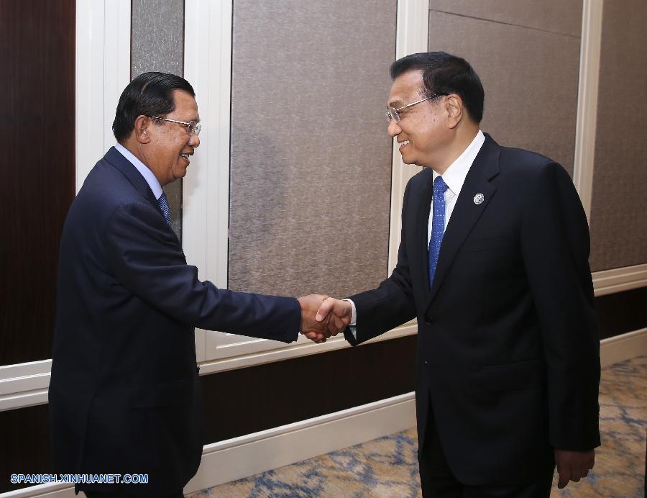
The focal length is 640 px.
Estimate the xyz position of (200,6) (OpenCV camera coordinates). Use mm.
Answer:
(-502, -994, 2629)

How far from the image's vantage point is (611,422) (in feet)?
12.3

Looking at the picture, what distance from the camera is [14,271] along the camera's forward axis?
2.35m

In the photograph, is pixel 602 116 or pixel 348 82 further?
pixel 602 116

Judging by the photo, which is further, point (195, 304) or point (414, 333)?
point (414, 333)

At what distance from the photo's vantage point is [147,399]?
1647mm

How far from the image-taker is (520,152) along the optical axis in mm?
1672

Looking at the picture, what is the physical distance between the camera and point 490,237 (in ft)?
5.22

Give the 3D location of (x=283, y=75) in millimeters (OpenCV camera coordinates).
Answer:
(-181, -790, 2918)

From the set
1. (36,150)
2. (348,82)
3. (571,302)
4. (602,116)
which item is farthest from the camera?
(602,116)

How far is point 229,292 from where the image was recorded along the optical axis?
1902 millimetres

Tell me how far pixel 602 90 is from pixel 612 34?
15.5 inches

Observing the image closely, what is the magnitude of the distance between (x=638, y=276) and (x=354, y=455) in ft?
9.77

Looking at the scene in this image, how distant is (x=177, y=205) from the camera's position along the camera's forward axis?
8.92 ft

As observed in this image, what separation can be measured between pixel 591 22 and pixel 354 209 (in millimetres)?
2363

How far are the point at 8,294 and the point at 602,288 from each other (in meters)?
3.93

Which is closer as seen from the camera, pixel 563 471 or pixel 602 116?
pixel 563 471

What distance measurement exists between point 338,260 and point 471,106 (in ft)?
5.12

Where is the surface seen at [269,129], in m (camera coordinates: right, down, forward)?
(-0.25, -0.54, 2.90)

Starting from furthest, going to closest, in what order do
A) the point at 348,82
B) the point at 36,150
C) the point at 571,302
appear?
the point at 348,82 → the point at 36,150 → the point at 571,302

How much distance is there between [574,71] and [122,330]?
370cm

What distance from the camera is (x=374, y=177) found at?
10.9ft

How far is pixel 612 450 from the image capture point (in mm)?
3369
